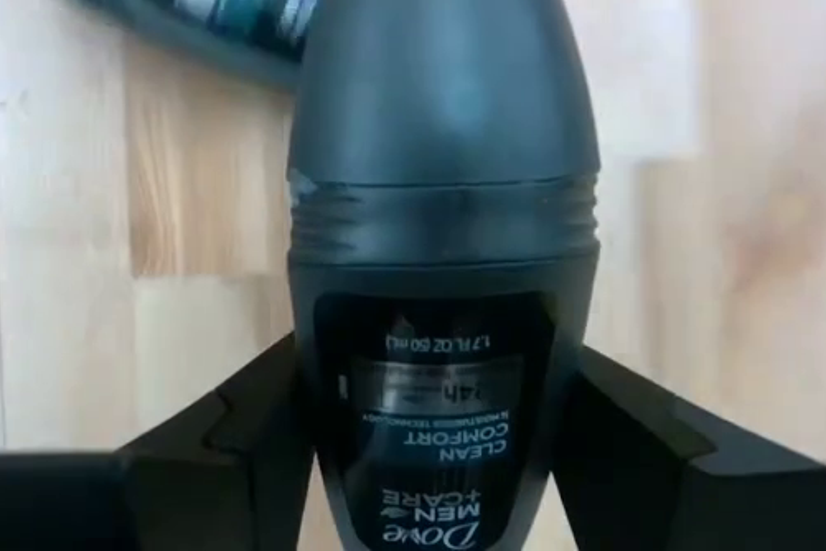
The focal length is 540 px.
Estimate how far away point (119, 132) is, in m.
0.165
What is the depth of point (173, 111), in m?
0.164
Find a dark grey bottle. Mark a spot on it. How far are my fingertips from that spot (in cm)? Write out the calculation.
Where the fingertips would meet: at (428, 348), depth ≈ 10.9 cm
Dark grey bottle: at (444, 165), depth ≈ 6.3 cm
Ahead = object depth − fingertip depth = 6.3 − 10.9 = -4.6 cm
Right of the fingertips ≈ -0.3 cm
Down from the fingertips ≈ -2.9 cm
Distance = √(ahead² + right² + down²) = √((-4.6)² + (-0.3)² + (-2.9)²) = 5.4 cm
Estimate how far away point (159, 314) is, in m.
0.164
